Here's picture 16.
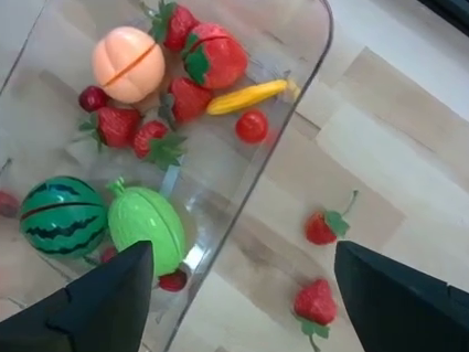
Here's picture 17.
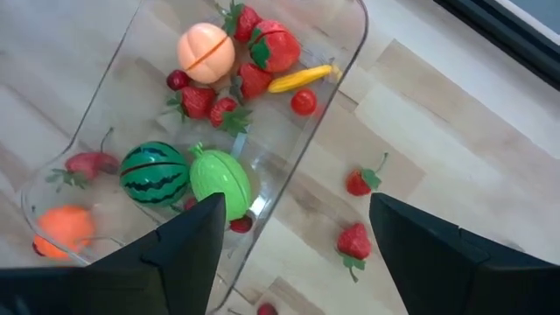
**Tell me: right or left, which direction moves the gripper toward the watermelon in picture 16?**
left

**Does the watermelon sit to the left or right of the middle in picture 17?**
left

